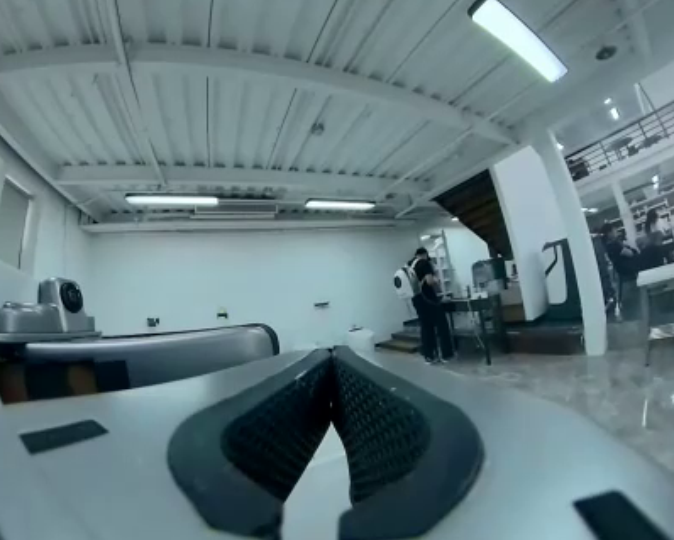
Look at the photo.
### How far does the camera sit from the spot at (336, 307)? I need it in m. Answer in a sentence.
It's about 4.72 m away.

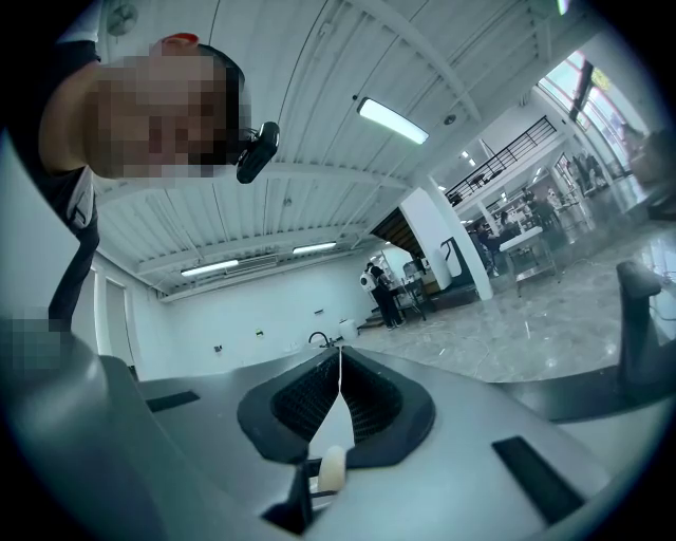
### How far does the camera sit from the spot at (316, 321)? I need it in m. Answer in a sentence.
It's about 4.35 m away.

